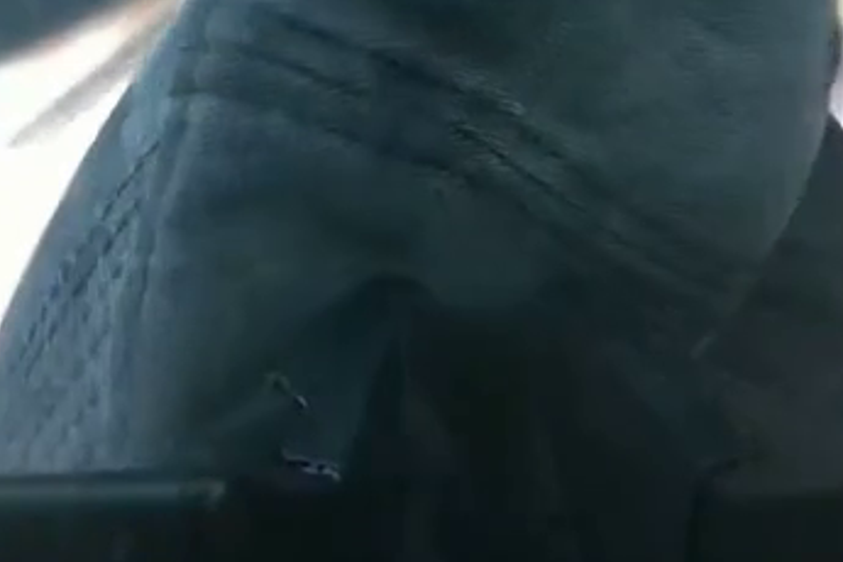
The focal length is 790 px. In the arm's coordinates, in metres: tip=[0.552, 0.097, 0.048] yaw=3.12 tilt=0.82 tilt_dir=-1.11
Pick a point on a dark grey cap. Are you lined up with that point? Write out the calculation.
Dark grey cap: at (482, 150)
Where the gripper would land if it went straight down: (495, 317)
Gap right in the image ≈ -0.002 m
Gap up in the image ≈ 0.027 m
Image right, in the arm's axes = (cos(yaw), sin(yaw)) = (cos(3.12), sin(3.12)) = (-1.000, 0.022)
Image up, in the arm's axes = (-sin(yaw), cos(yaw)) = (-0.022, -1.000)
Move = gap right · image right + gap up · image up = -0.002 · (-1.000, 0.022) + 0.027 · (-0.022, -1.000) = (0.001, -0.027) m
Target = tip + move = (0.552, 0.097) + (0.001, -0.027) = (0.553, 0.070) m
Length of the move = √(0.001² + (-0.027)²) = 0.027 m
Lined up (within 0.02 m)? 0.027 ≥ 0.02, so no
